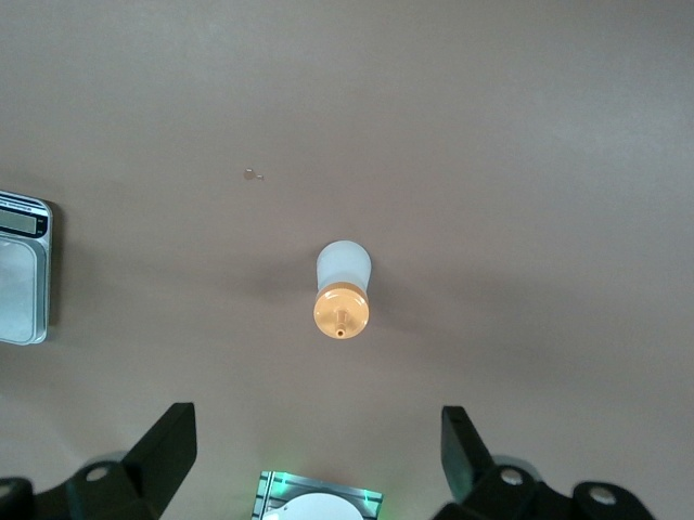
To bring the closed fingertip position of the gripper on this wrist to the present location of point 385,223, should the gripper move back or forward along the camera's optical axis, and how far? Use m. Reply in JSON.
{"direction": "forward", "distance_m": 0.375}

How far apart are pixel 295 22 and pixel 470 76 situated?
0.211 metres

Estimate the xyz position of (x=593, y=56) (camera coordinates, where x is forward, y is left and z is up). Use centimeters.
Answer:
(48.0, -28.2, 23.7)

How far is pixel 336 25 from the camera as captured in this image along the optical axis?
476mm

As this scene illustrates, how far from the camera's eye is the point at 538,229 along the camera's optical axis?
537 millimetres

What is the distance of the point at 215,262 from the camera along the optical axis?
0.558 m

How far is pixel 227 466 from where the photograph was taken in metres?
0.652

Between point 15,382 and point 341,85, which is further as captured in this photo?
point 15,382

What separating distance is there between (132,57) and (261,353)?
40.7 cm

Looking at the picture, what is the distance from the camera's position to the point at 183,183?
0.530 metres

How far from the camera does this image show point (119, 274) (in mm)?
566

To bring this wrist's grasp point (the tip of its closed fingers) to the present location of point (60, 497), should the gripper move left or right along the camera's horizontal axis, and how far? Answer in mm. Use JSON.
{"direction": "left", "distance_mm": 59}

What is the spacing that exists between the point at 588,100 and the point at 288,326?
1.546ft

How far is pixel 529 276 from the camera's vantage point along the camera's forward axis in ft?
1.820

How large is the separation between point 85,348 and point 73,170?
252 mm

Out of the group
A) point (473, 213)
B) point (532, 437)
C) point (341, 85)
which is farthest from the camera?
point (532, 437)

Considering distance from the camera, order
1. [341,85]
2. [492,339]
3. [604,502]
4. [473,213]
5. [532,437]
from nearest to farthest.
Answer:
[604,502], [341,85], [473,213], [492,339], [532,437]

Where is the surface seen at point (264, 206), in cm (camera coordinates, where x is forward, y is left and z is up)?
(53.5, 10.9, 7.1)

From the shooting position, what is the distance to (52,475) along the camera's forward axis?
2.171 feet

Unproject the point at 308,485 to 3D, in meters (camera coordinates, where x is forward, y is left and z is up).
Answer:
(0.660, 0.065, -0.355)

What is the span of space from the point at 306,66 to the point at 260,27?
66 millimetres

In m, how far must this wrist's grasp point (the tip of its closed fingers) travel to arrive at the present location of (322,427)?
0.502

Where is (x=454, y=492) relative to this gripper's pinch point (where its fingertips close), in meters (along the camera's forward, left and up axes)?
(-0.034, -0.043, -0.012)

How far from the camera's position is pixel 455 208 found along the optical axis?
20.93 inches

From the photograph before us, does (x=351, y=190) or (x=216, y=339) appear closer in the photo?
(x=351, y=190)

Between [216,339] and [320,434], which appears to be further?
[320,434]

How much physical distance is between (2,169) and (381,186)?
48.1 centimetres
